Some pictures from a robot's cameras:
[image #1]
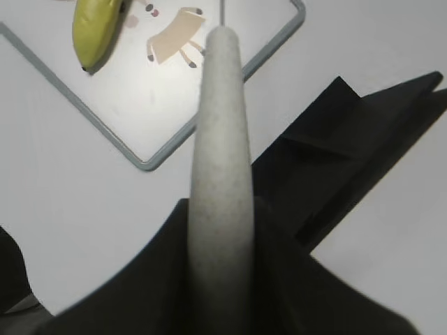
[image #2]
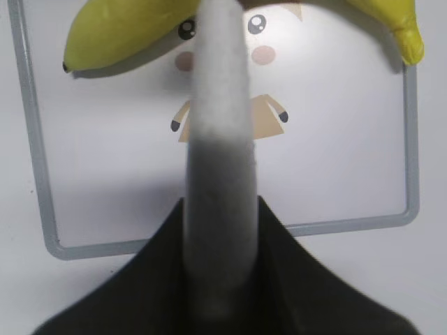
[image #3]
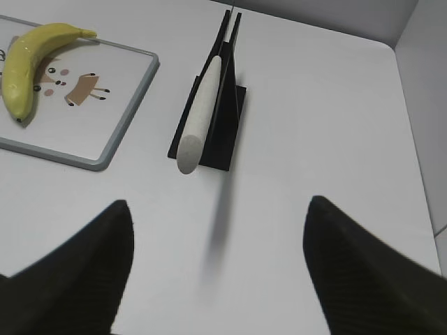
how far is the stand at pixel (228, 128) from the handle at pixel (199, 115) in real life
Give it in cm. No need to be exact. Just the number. 19
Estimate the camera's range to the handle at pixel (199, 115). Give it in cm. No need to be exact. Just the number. 26
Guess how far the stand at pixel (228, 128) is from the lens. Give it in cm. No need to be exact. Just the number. 46
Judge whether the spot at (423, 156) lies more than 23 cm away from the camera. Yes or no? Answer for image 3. yes
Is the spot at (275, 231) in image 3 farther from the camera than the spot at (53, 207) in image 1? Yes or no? yes
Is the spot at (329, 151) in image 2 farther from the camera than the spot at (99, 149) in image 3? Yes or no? no
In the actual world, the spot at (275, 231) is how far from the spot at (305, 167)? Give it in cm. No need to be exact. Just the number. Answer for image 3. 10
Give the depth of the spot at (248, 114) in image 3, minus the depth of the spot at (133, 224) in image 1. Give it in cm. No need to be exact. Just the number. 16
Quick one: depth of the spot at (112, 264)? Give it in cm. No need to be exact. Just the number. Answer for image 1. 32
